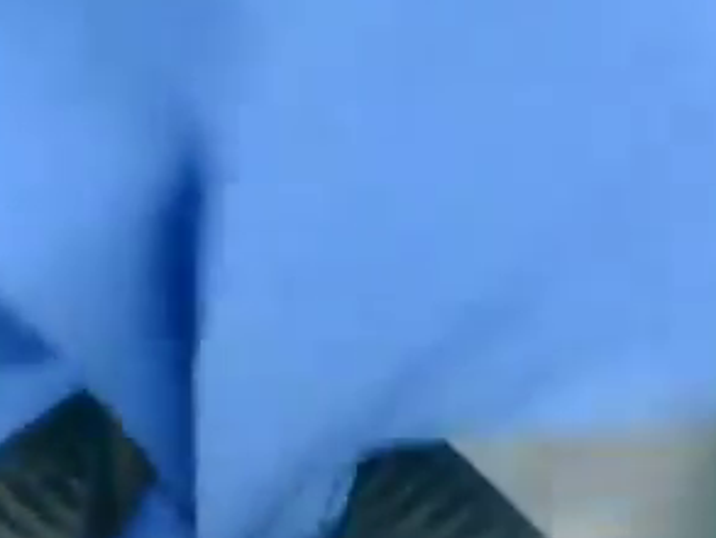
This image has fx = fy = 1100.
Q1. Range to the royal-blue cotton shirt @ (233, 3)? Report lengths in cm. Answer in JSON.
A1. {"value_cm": 12.1}

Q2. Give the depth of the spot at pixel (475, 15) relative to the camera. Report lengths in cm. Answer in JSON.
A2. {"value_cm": 12.1}

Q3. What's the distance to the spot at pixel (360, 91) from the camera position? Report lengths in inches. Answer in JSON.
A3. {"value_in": 4.7}

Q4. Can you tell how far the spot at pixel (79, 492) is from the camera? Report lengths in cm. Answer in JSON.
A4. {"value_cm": 10.4}

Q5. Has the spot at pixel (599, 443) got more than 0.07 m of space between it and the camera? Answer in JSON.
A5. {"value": true}

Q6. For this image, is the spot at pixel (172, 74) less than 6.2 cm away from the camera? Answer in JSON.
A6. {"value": false}

